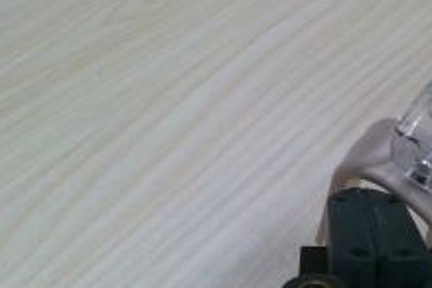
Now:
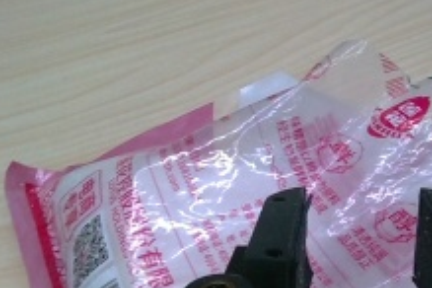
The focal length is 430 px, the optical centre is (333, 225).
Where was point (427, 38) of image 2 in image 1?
[148, 236]
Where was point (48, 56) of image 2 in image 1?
out of view
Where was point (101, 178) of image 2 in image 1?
out of view
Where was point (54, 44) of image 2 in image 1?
out of view
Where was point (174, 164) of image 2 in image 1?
out of view
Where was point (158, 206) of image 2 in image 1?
out of view
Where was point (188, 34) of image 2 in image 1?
out of view
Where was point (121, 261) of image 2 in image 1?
out of view
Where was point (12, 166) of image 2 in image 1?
out of view
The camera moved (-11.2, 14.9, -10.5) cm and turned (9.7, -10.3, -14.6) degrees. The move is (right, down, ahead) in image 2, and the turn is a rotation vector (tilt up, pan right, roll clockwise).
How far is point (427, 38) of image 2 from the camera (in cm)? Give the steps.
In image 1: (148, 236)
Lens distortion: small
Corrected for the turn = (148, 236) rotated by (-9.7, 10.3, 14.6) degrees = (226, 271)
Disparity in y = 271 − 38 = 233 px
Pixels from centre = 271 − 225 = 46 px
Depth = (focal length × move down − pixels from centre × move ahead) ÷ disparity = (430 × 14.9 − 46 × (-10.5)) ÷ 233 = (6407 − (-483)) ÷ 233 = 6890 ÷ 233 = 29.6 cm
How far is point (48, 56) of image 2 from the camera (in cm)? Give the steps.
In image 1: out of view, so can't triangulate
Depth by eye ≈ 27.0 cm
